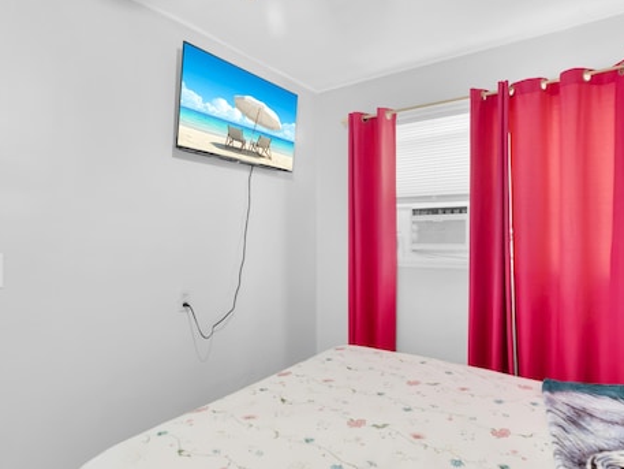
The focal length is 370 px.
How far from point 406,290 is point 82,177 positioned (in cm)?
204

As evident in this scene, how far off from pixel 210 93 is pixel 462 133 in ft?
5.16

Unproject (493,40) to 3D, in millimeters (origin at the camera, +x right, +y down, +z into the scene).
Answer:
(1091, -1163, 2259)

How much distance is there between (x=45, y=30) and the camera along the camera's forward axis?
1557mm

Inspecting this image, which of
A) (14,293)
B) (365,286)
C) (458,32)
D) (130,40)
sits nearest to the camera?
(14,293)

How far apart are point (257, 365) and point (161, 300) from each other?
898mm

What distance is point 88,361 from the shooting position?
168cm

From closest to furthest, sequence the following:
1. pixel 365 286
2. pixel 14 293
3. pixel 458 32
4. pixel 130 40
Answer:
pixel 14 293 < pixel 130 40 < pixel 458 32 < pixel 365 286

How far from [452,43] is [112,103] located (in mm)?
1951

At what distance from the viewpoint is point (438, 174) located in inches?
99.1

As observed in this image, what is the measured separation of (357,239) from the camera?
2678mm

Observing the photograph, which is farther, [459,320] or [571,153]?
[459,320]

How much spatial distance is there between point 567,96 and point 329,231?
5.66ft

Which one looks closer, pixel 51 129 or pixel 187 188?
pixel 51 129

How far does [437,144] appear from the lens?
2512 millimetres

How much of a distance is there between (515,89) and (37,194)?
2.45 m

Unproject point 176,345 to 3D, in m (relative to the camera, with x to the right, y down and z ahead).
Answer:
(-0.74, 0.60, 2.04)

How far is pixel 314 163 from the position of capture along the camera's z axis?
9.91 ft

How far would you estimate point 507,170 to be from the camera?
2.14m

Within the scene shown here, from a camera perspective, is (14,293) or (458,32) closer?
(14,293)

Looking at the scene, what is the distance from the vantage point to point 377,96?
278 centimetres

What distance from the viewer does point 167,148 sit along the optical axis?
2.00 m

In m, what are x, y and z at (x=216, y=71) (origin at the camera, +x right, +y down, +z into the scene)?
(-0.55, -0.93, 2.15)
